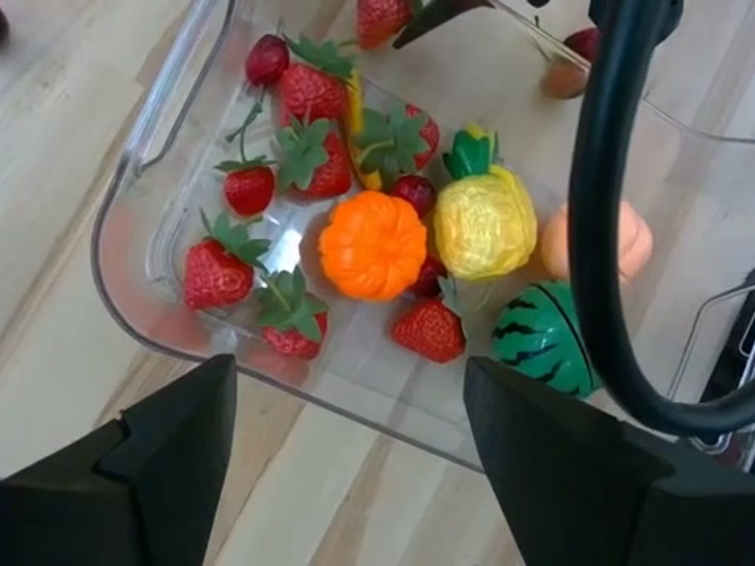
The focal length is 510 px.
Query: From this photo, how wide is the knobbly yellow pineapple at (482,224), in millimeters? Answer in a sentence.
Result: Side to side, the width of the knobbly yellow pineapple at (482,224) is about 43 millimeters.
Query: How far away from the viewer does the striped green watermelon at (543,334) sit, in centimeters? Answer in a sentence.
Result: The camera sees the striped green watermelon at (543,334) at a depth of 23.4 centimeters.
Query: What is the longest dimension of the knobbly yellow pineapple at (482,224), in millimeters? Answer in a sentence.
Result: The estimate for the length of the knobbly yellow pineapple at (482,224) is 73 millimeters.
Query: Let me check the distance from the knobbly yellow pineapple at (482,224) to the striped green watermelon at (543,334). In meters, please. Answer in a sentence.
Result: The striped green watermelon at (543,334) lies at a distance from the knobbly yellow pineapple at (482,224) of about 0.058 meters.
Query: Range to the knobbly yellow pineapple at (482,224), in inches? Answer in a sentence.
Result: Seen from the camera, the knobbly yellow pineapple at (482,224) lies at a depth of 9.3 inches.
